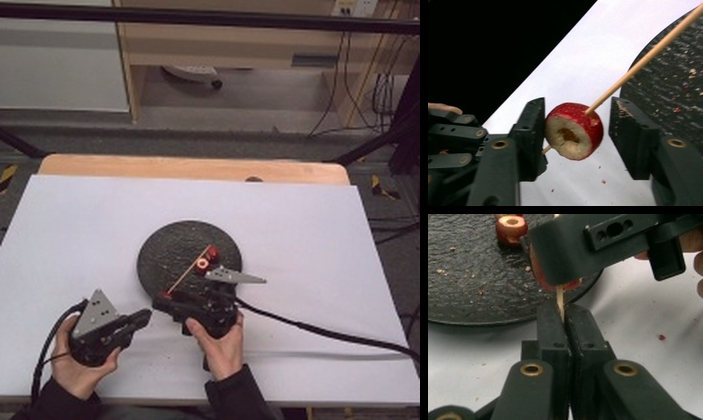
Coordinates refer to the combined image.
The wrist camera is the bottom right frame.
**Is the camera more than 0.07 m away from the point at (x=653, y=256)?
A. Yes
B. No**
A

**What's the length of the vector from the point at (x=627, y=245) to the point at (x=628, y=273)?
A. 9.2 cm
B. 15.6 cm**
B

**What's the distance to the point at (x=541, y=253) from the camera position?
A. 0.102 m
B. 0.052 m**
A

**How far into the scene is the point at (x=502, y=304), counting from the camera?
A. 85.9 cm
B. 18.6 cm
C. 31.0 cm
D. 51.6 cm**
B

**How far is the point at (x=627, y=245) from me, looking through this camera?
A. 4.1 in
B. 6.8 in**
A

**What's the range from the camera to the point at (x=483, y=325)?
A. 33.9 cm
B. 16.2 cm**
B

